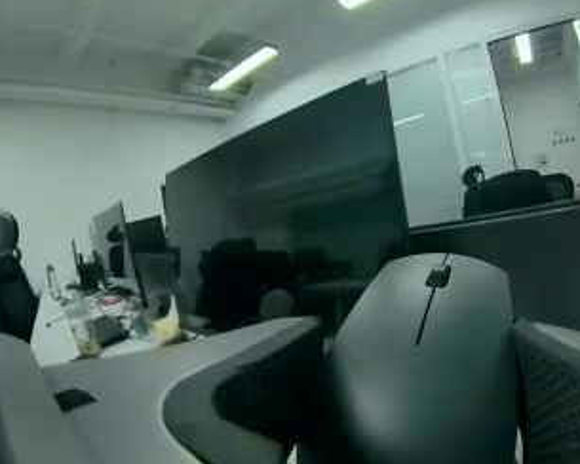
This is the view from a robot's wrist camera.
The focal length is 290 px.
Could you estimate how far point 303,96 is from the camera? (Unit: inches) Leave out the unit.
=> 179
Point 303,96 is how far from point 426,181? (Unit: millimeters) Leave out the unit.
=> 2552
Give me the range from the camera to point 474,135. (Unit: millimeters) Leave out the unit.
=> 2774
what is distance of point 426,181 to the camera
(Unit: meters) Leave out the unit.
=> 3.35
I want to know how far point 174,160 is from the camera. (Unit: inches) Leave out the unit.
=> 227
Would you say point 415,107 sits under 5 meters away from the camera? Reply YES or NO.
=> YES
